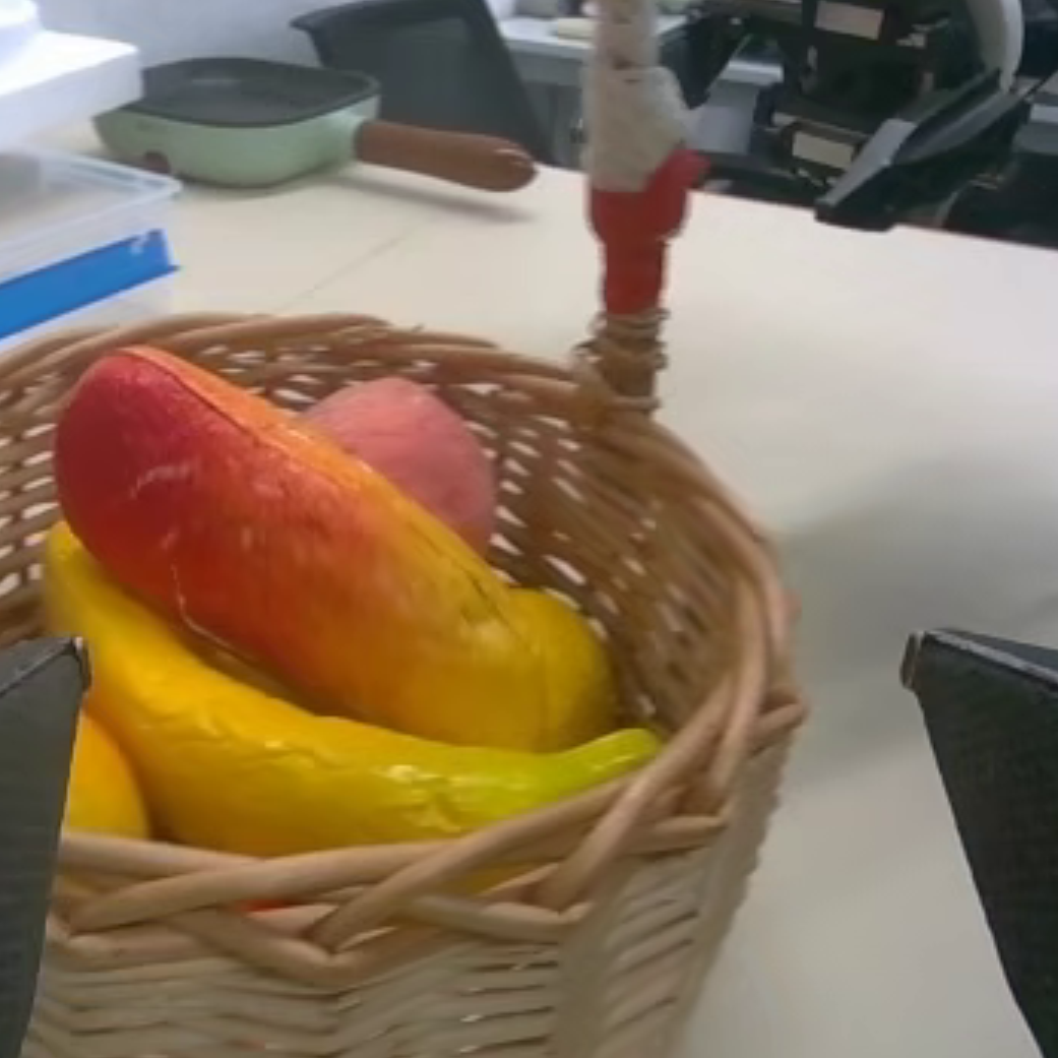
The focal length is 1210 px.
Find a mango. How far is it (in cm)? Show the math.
Pixel: (224, 513)
Opposite edges: (265, 670), (382, 481)
Size in the image = sqrt((382 - 265)^2 + (670 - 481)^2) = 222 px
Real size ≈ 4.5 cm
Depth = focal length * real size / size in the image = 1210 * 4.5 / 222 = 24.5 cm
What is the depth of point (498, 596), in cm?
24.6
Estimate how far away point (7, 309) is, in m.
0.53
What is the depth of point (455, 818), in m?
0.21
